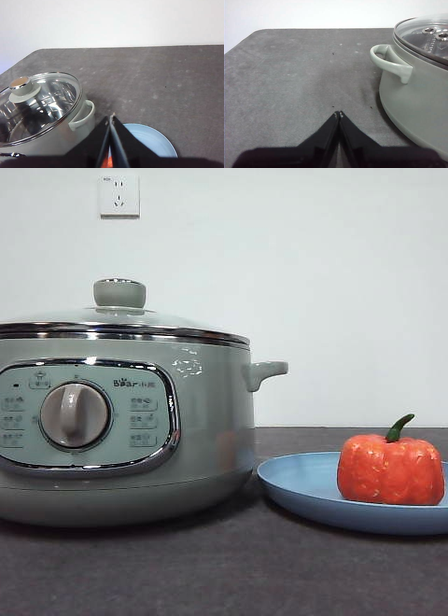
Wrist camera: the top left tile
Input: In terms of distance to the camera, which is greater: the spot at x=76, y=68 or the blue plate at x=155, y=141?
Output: the spot at x=76, y=68
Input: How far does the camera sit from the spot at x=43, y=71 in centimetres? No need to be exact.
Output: 83 cm
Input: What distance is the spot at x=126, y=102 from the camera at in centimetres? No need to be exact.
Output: 55 cm
